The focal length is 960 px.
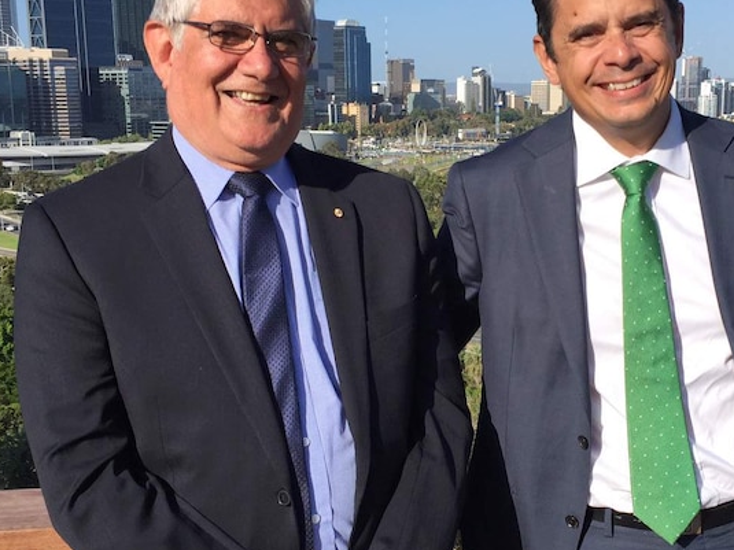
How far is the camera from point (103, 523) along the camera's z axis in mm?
1122

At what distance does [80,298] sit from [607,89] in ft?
2.49

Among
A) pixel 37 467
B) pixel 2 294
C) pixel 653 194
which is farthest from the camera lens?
pixel 2 294

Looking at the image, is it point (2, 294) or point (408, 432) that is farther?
point (2, 294)

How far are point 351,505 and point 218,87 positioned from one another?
554mm

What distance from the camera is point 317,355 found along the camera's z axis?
4.03ft

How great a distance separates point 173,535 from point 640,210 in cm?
75

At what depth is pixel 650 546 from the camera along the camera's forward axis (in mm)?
1256

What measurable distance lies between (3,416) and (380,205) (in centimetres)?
1830

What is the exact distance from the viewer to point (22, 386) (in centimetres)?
115

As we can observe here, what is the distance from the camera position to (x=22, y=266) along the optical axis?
1.18 meters

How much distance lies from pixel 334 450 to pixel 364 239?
0.29 metres

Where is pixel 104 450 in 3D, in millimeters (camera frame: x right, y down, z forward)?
(-304, 205, 1142)

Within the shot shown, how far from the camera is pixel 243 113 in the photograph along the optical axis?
123 cm

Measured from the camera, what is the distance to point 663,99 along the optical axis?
137 cm

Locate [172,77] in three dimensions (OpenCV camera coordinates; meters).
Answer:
(-0.25, -0.26, 1.28)

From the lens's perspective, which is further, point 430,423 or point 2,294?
point 2,294

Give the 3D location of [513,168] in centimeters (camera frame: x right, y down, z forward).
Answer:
(22, -16, 141)

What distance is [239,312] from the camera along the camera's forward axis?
119cm

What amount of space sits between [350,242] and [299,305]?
116mm

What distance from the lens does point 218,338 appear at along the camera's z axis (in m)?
1.17

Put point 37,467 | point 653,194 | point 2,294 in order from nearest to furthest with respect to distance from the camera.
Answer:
1. point 37,467
2. point 653,194
3. point 2,294

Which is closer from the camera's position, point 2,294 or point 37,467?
point 37,467
